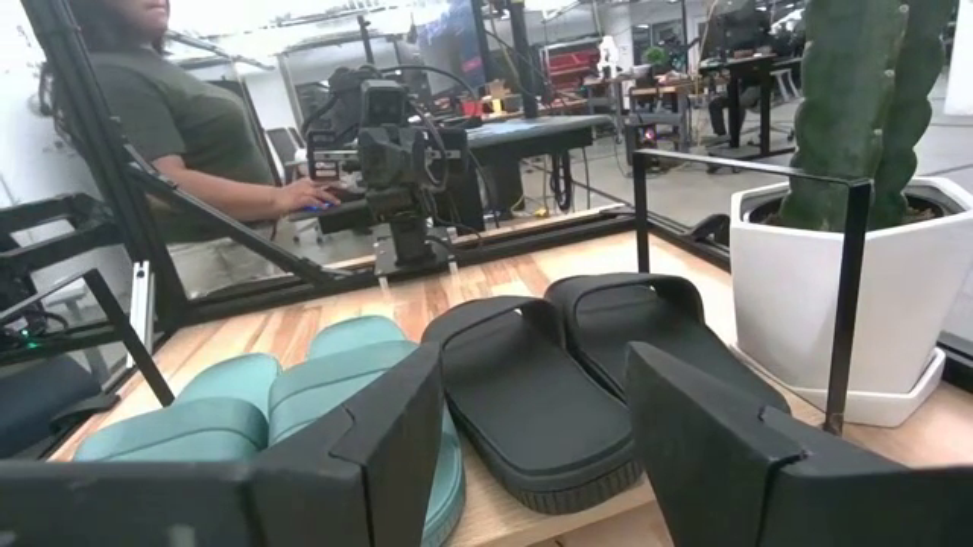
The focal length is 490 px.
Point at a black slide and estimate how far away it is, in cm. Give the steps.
Position in the image: (541, 420)
Edges: (472, 445), (581, 368)
Size in the image = sqrt((581 - 472)**2 + (445 - 368)**2) = 133 px
True size ~ 7.4 cm
Depth = focal length * true size / size in the image = 490 * 7.4 / 133 = 27.3 cm
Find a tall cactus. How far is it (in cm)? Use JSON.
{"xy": [920, 53], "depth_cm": 27.2}
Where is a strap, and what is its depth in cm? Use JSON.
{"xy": [472, 313], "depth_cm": 34.3}
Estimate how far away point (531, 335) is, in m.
0.332
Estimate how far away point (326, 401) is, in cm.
26.6
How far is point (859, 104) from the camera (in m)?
0.283
